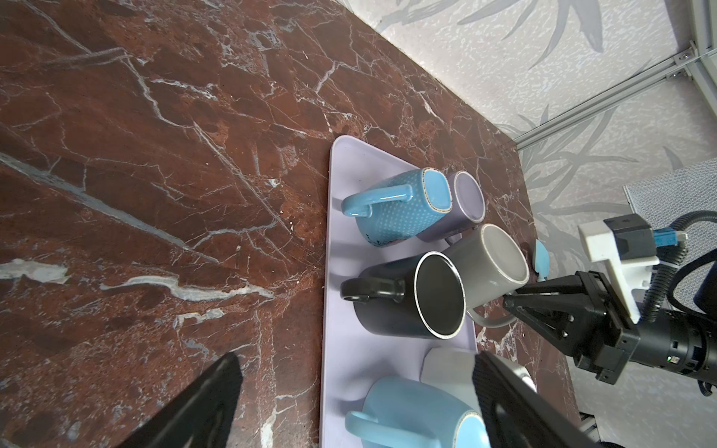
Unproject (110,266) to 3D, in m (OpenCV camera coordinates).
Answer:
(-0.187, 0.031, 0.190)

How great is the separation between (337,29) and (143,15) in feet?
0.90

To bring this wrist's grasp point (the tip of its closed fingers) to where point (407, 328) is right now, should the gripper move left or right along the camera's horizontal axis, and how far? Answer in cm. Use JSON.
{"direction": "right", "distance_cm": 4.9}

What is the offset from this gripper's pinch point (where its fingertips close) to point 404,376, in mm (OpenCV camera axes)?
(61, 129, 222)

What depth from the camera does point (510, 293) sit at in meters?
0.31

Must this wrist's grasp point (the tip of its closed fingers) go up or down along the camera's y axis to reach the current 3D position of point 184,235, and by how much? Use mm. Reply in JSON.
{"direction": "up", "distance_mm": 41}

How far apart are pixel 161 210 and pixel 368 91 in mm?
346

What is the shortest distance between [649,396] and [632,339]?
0.56 meters

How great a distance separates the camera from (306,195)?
30.5cm

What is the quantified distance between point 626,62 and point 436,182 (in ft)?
2.37

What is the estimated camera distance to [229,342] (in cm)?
22.1

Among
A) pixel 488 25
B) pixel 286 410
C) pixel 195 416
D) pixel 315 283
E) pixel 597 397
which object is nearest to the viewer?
pixel 195 416

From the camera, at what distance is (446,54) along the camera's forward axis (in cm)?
58.2

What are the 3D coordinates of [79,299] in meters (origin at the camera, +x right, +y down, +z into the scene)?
(-0.196, 0.050, 0.177)

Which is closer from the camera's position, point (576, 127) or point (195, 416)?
point (195, 416)

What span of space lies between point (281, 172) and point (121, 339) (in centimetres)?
19.2

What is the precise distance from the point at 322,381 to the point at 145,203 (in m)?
0.22

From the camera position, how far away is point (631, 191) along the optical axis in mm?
535

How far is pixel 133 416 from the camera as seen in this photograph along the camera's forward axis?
0.18 metres

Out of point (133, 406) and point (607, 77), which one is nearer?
point (133, 406)

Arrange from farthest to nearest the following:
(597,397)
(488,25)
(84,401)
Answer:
(597,397)
(488,25)
(84,401)

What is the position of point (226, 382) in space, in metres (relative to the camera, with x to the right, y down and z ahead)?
(-0.044, 0.050, 0.085)

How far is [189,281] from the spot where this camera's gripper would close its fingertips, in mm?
188

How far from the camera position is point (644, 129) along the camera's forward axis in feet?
2.04

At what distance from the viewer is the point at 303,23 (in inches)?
14.95

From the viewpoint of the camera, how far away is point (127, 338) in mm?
185

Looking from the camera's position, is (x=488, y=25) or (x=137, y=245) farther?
(x=488, y=25)
